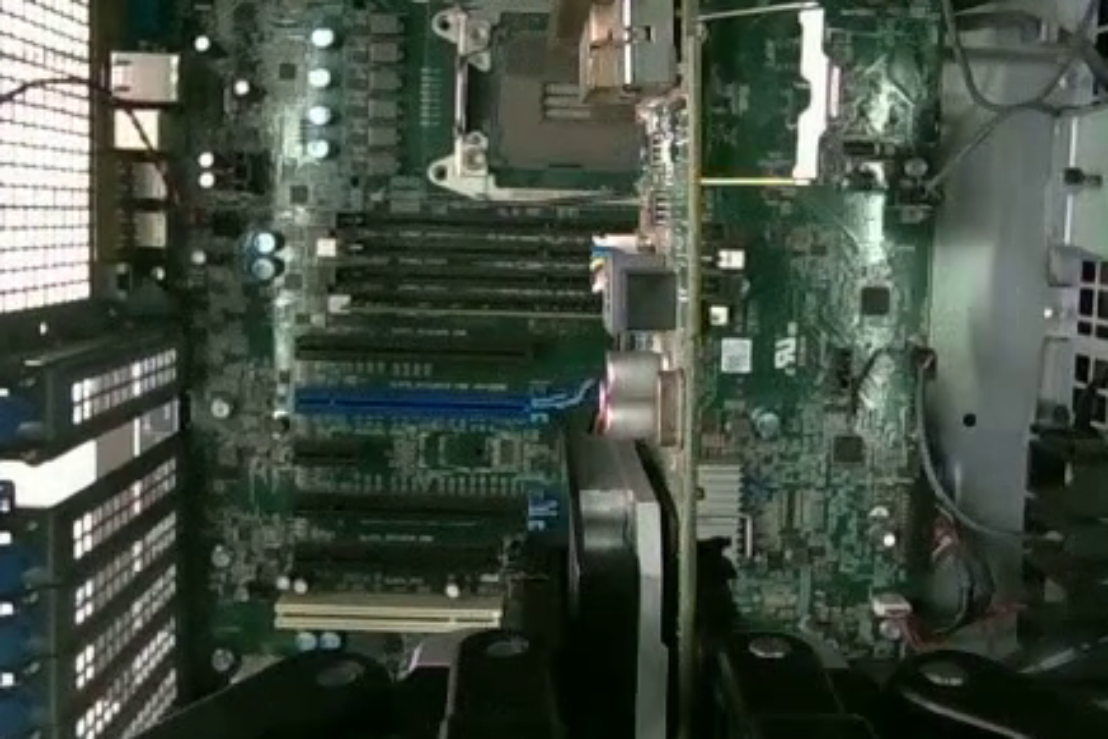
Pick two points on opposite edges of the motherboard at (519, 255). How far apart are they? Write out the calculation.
Physical size ~ 29.2 cm
Edge pixels: (161, 268), (928, 241)
Size in pixels = sqrt((928 - 161)**2 + (268 - 241)**2) = 767 px
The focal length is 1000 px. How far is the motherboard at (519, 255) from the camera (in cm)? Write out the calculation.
Depth = focal length * physical size / size in pixels = 1000 * 29.2 / 767 = 38.1 cm
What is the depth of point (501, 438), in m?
0.386
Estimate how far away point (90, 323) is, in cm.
33.5
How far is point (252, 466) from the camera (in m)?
0.386
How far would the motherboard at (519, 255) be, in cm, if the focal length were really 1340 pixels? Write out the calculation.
Depth = focal length * physical size / size in pixels = 1340 * 29.2 / 767 = 51.0 cm
